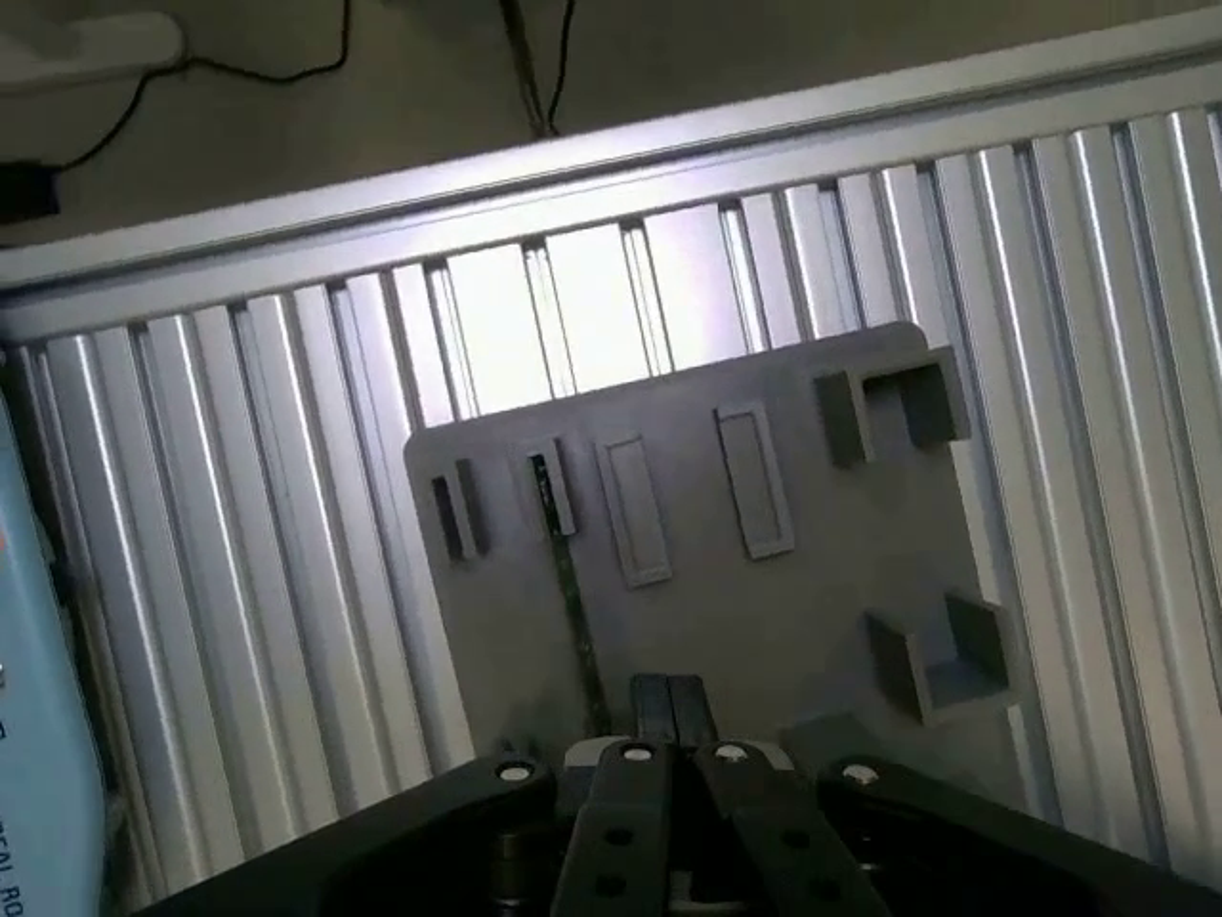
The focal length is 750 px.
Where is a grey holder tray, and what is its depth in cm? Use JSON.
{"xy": [760, 511], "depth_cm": 28.3}
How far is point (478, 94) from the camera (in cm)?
112.9
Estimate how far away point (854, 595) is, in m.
0.291
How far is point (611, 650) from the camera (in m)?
0.290
